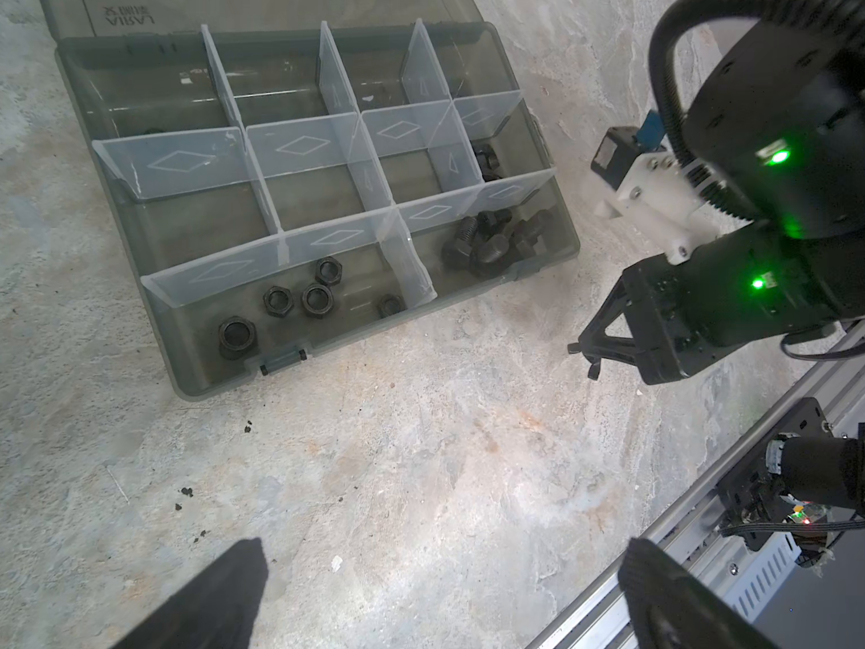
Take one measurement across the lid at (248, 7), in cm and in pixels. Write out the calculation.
Physical size: about 29.5 cm
Opposite edges: (43, 7), (476, 7)
Apparent size = 476 - 43 = 433 px
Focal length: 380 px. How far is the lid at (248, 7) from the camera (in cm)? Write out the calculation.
Depth = focal length * physical size / apparent size = 380 * 29.5 / 433 = 25.9 cm
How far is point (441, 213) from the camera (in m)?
0.296
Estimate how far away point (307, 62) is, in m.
0.277
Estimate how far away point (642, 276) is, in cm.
23.4
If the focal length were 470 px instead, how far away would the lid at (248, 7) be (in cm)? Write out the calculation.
Depth = focal length * physical size / apparent size = 470 * 29.5 / 433 = 32.0 cm
